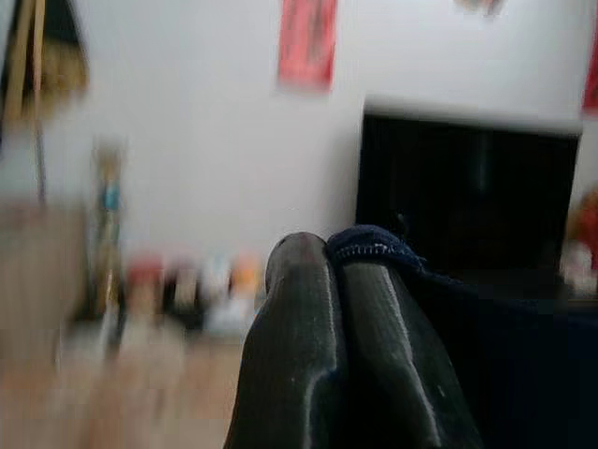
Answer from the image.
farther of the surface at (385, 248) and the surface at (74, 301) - The surface at (74, 301).
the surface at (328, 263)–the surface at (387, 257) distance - 1.2 centimeters.
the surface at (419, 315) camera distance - 6.6 centimeters.
